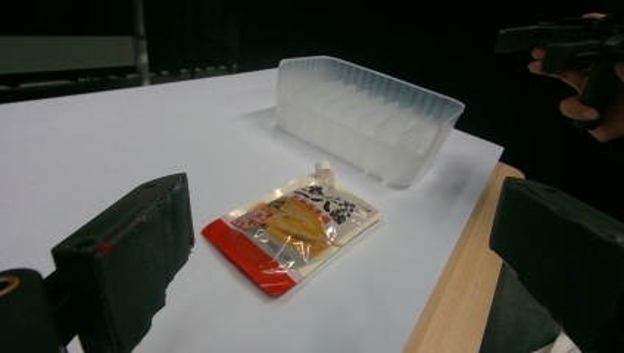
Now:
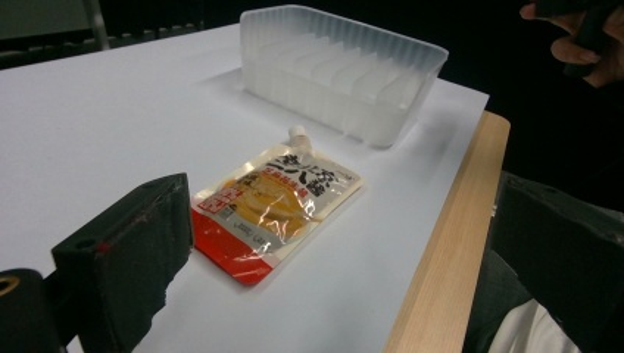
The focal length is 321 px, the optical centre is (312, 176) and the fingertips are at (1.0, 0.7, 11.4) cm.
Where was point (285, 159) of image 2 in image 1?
[311, 189]
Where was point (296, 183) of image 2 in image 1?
[320, 210]
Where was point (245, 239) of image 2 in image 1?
[272, 254]
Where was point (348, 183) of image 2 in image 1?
[367, 215]
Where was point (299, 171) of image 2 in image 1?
[323, 200]
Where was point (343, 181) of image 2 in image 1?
[363, 213]
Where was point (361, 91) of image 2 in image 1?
[382, 135]
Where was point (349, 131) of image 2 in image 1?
[370, 170]
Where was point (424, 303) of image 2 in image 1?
[435, 333]
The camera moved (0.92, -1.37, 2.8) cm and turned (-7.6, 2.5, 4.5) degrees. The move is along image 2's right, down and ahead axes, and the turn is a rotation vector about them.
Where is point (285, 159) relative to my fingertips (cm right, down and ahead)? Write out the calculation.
Match in image 1: (311, 189)
Lens distortion: small
Corrected for the turn = (311, 189) rotated by (7.6, -2.5, -4.5) degrees = (296, 147)
Shift in y = 147 - 159 = -12 px
Pixels from centre = 147 - 176 = -29 px
Depth = (focal length * move down - pixels from centre * move ahead) / shift = (321 * (-1.37) - (-29) * 2.8) / (-12) = (-439.77 - (-81.2)) / (-12) = -358.57 / (-12) = 29.9 cm
Right of the camera = (x - centre x) * depth / focal length = (285 - 312) * 29.9 / 321 = -2.5 cm
Down from the camera = (y - centre y) * depth / focal length = (159 - 176) * 29.9 / 321 = -1.6 cm
Offset = (right, down, depth) - fingertips = (-2.5, -1.6, 29.9) - (1.0, 0.7, 11.4) = (-3.5, -2.3, 18.5) cm
Between the fingers? no
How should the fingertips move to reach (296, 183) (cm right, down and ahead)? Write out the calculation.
Match in image 1: (320, 210)
Lens distortion: small
Corrected for the turn = (320, 210) rotated by (7.6, -2.5, -4.5) degrees = (307, 167)
Shift in y = 167 - 183 = -16 px
Pixels from centre = 167 - 176 = -9 px
Depth = (focal length * move down - pixels from centre * move ahead) / shift = (321 * (-1.37) - (-9) * 2.8) / (-16) = (-439.77 - (-25.2)) / (-16) = -414.57 / (-16) = 25.9 cm
Right of the camera = (x - centre x) * depth / focal length = (296 - 312) * 25.9 / 321 = -1.3 cm
Down from the camera = (y - centre y) * depth / focal length = (183 - 176) * 25.9 / 321 = 0.6 cm
Offset = (right, down, depth) - fingertips = (-1.3, 0.6, 25.9) - (1.0, 0.7, 11.4) = (-2.3, -0.1, 14.5) cm
Between the fingers? no
